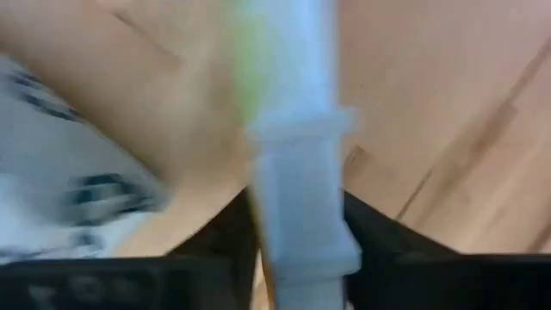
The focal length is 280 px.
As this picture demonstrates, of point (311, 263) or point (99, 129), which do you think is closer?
point (311, 263)

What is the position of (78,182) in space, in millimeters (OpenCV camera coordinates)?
(-58, 8, 83)

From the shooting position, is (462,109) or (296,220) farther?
(462,109)

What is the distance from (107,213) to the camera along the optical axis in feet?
0.287

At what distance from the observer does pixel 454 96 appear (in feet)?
0.449

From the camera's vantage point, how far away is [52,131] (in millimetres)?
85

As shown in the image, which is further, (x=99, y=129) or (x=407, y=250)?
(x=99, y=129)

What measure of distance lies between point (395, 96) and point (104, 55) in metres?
0.126

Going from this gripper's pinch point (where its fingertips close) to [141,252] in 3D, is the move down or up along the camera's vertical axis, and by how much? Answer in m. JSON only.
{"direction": "down", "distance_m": 0.026}

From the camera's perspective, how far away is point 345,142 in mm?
133

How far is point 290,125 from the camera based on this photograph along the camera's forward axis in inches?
2.78

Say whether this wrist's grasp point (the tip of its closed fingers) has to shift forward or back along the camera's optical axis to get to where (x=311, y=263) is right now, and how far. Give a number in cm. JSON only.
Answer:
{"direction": "back", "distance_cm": 3.9}

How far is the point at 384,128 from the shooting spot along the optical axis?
13.4 cm

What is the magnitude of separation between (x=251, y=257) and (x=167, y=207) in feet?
0.194

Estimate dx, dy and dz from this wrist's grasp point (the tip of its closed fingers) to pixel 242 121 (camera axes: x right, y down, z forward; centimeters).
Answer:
(-2.4, -3.3, 1.3)

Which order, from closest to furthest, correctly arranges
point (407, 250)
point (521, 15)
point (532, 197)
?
point (407, 250)
point (521, 15)
point (532, 197)

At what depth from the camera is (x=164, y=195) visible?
0.389 ft

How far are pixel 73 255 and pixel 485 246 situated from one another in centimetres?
20.0

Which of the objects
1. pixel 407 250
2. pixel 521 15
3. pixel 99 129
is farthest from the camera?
pixel 521 15

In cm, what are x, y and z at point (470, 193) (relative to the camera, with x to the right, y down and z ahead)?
(10.6, 2.1, 15.1)

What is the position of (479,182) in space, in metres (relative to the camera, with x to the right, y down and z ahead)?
(0.111, 0.015, 0.150)

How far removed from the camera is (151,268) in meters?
0.034

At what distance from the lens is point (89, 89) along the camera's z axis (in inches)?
4.33

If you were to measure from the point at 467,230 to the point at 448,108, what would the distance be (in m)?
0.072

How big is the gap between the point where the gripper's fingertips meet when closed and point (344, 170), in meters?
0.037

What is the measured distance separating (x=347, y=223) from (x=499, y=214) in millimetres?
131

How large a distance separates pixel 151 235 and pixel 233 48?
89 millimetres
